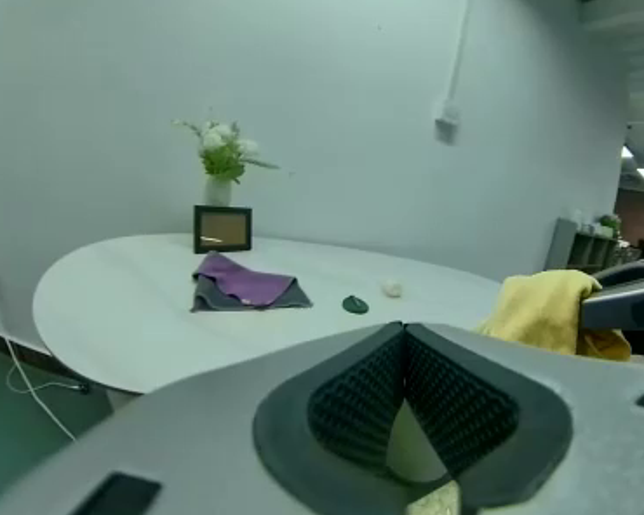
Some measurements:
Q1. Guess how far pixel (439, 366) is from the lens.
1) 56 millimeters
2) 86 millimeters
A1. 2)

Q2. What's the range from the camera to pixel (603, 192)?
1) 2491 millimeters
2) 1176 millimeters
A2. 2)

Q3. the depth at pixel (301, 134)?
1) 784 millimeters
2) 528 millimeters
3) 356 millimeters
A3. 1)

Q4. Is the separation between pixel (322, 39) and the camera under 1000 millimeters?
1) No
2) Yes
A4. 2)

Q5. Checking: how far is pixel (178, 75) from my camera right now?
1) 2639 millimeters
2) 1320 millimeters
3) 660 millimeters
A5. 3)

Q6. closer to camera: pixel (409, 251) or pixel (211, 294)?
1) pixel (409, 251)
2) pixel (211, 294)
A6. 2)

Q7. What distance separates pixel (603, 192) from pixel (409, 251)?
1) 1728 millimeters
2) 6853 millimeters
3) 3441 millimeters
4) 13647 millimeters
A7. 1)

